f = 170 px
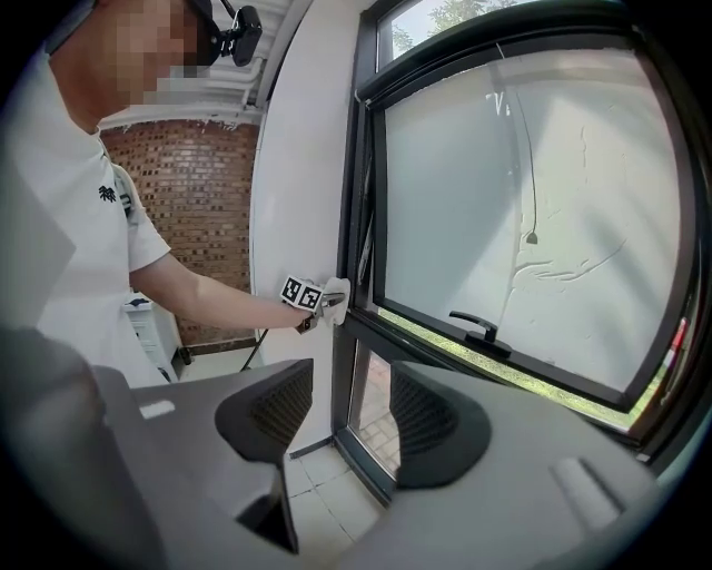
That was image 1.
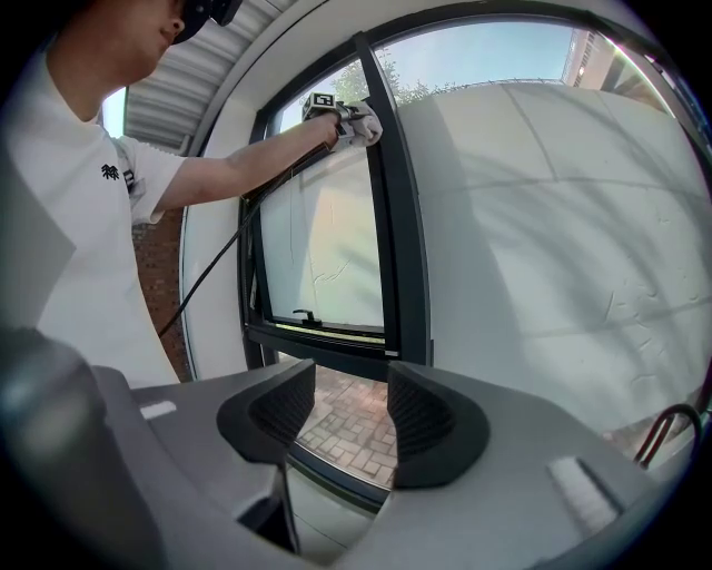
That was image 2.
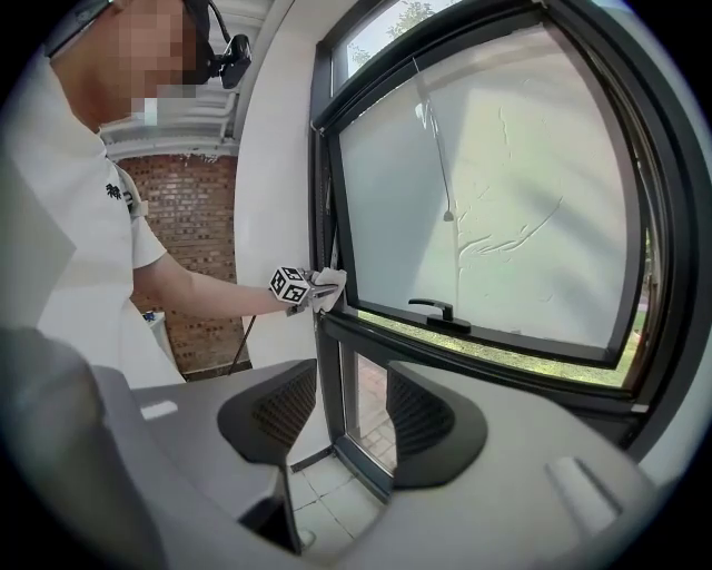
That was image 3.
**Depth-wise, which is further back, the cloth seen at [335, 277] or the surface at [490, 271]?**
The cloth seen at [335, 277].

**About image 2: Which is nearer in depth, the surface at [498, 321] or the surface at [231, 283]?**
The surface at [498, 321].

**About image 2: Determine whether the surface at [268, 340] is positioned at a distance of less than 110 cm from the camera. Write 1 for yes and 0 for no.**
1

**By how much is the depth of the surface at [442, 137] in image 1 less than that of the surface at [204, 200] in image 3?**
90.6 cm.

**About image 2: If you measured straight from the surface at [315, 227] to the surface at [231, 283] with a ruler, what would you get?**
About 59.8 cm.

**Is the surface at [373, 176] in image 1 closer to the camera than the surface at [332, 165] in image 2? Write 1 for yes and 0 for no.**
1

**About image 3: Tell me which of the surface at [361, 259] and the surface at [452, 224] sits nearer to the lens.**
The surface at [452, 224].

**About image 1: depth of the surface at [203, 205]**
About 115.1 cm.

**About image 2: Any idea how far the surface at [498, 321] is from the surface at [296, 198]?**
About 91.4 cm.

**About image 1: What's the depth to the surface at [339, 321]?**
About 56.6 cm.

